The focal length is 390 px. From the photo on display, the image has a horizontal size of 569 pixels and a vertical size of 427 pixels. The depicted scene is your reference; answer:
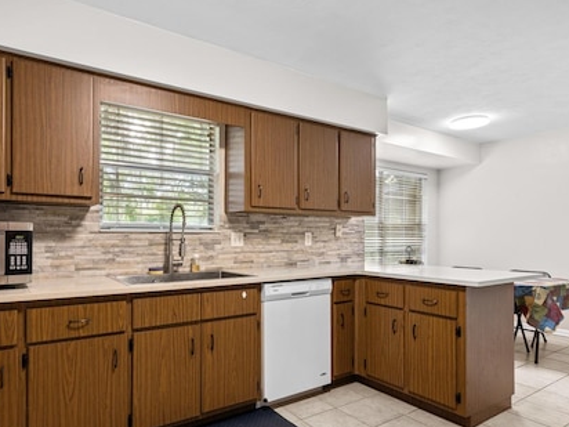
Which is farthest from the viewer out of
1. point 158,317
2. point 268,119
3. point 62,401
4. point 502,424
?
point 268,119

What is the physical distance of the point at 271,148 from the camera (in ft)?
10.4

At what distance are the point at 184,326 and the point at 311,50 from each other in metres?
2.14

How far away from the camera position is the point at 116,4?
7.66ft

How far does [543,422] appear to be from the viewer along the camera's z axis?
264cm

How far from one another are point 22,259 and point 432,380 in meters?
2.61

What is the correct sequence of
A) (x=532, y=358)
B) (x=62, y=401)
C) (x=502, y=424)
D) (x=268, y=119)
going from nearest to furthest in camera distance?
1. (x=62, y=401)
2. (x=502, y=424)
3. (x=268, y=119)
4. (x=532, y=358)

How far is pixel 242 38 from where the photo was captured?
2.78 meters

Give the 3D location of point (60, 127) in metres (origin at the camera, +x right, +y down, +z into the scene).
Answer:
(-1.30, -0.49, 2.18)

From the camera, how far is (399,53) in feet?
10.1

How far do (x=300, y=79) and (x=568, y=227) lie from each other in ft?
12.9

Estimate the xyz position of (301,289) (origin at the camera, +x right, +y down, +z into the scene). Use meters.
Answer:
(0.11, 0.56, 2.82)

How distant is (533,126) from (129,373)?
5268 mm

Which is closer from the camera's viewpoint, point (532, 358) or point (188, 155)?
point (188, 155)

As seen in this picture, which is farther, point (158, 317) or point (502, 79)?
point (502, 79)

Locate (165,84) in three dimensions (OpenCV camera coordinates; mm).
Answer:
(-799, -840, 2599)

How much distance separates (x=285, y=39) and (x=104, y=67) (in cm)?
122

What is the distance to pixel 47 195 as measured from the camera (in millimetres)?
2131

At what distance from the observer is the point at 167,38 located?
8.67ft

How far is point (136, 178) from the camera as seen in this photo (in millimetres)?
2795

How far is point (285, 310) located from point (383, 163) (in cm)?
335

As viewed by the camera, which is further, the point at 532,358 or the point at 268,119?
the point at 532,358

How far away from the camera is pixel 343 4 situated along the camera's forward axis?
95.9 inches
